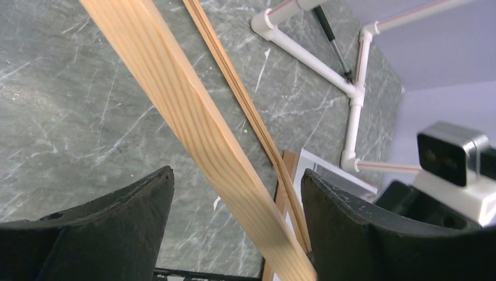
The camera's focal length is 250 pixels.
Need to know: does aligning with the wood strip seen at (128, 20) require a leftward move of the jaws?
yes

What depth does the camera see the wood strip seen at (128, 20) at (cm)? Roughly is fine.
11cm

